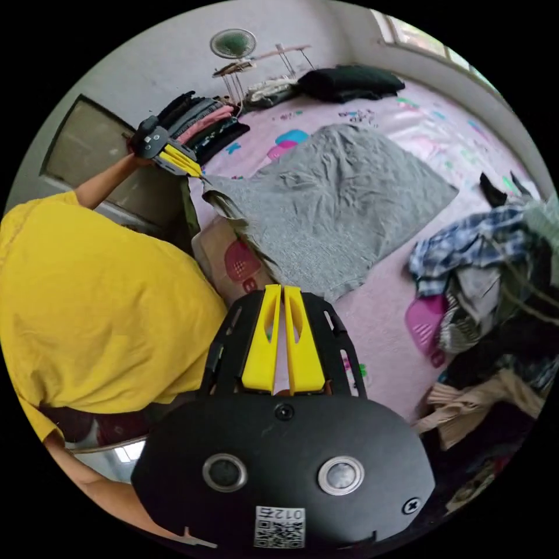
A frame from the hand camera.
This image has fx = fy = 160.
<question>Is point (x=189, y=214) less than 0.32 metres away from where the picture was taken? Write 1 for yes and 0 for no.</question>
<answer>0</answer>
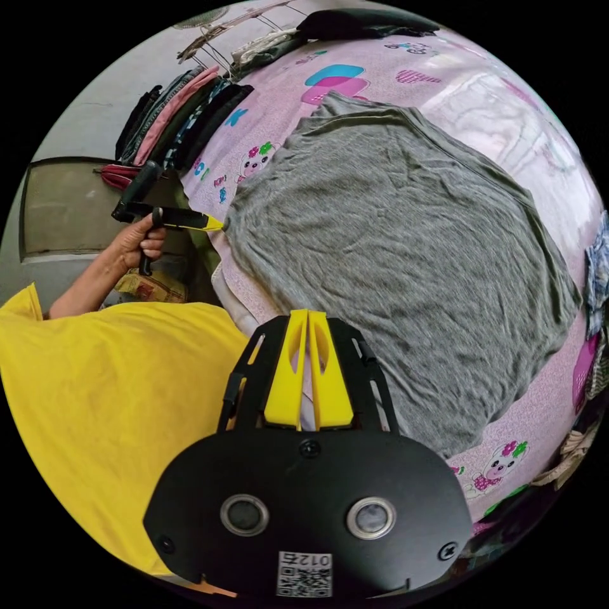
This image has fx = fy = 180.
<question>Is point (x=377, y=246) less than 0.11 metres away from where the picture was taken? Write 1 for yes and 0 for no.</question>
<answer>0</answer>
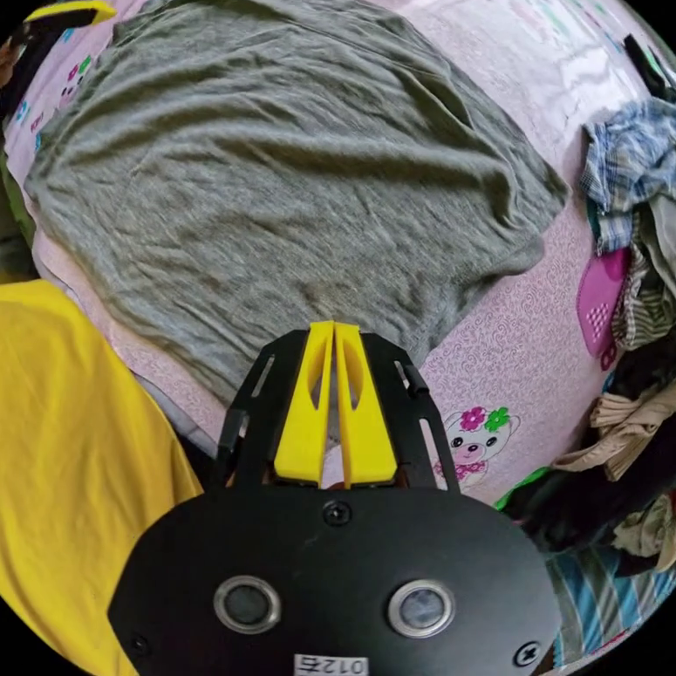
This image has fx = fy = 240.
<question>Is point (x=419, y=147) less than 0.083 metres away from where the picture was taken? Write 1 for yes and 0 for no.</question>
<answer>0</answer>
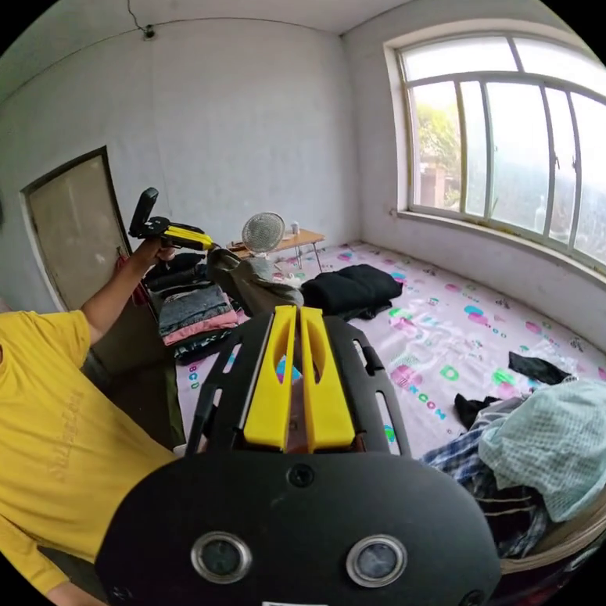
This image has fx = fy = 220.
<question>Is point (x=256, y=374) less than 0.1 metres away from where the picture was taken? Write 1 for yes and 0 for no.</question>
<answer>1</answer>
